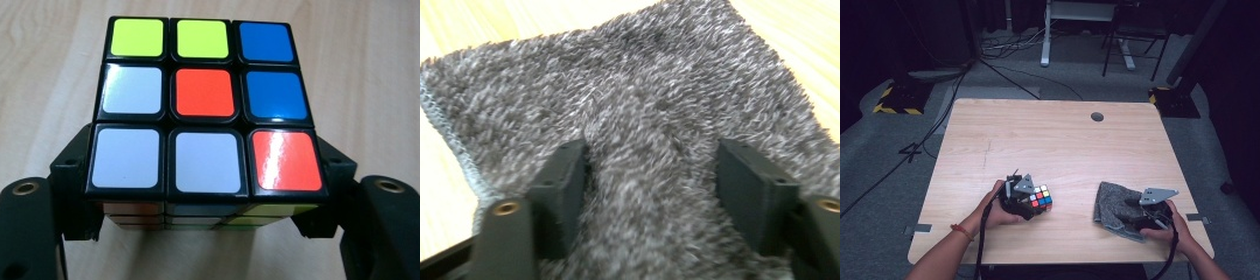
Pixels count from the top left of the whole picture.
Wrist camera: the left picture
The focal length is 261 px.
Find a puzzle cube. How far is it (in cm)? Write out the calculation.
Position in the image: (206, 108)
Endpoints: (93, 122), (313, 125)
Size in the image = √((313 - 93)² + (125 - 122)²) = 220 px
Actual size ≈ 5.9 cm
Distance from the camera = focal length × actual size / size in the image = 261 × 5.9 / 220 = 7.0 cm
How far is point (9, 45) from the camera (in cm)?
14.7
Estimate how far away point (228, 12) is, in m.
0.16
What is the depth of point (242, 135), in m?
0.07
